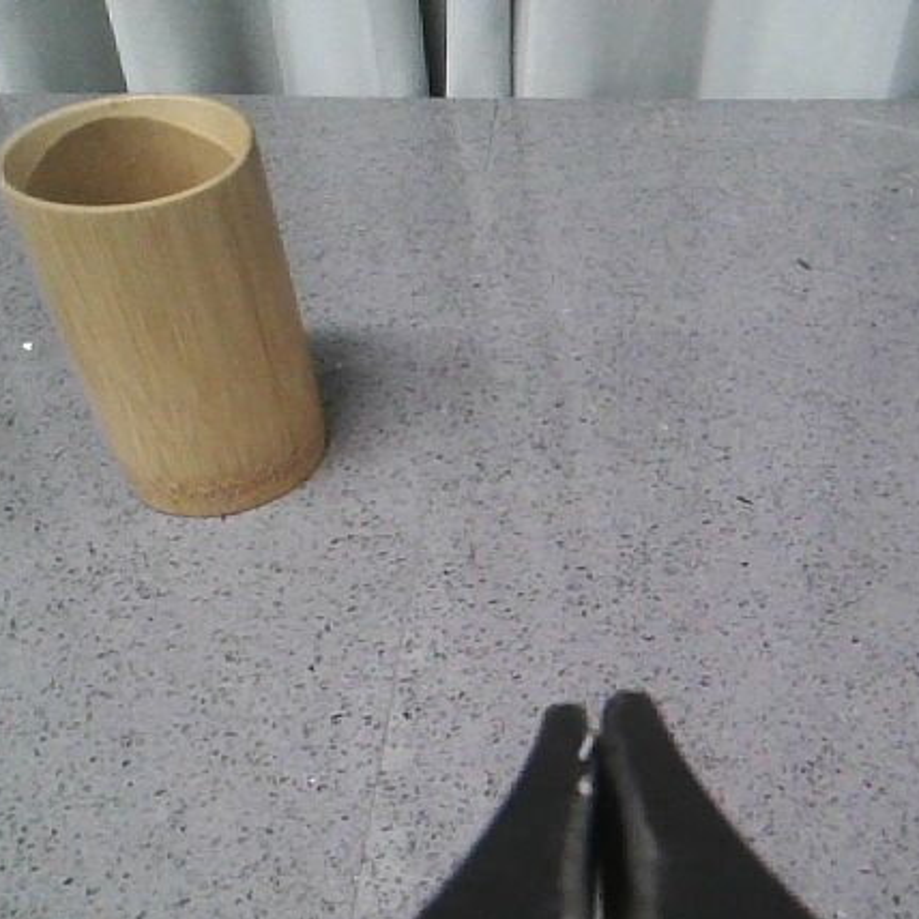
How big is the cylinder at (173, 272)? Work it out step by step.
Physical size ≈ 14.8 cm
Edges: (100, 100), (270, 499)
Size in pixels = √((270 − 100)² + (499 − 100)²) = 434 px
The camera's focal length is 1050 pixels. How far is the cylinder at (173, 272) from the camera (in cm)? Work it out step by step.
Distance from the camera = focal length × physical size ÷ size in pixels = 1050 × 14.8 ÷ 434 = 35.8 cm
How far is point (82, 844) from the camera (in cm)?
30.4
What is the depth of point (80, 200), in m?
0.366
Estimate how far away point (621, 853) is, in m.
0.088
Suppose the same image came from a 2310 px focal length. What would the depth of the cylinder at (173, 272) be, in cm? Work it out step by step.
Distance from the camera = focal length × physical size ÷ size in pixels = 2310 × 14.8 ÷ 434 = 78.8 cm
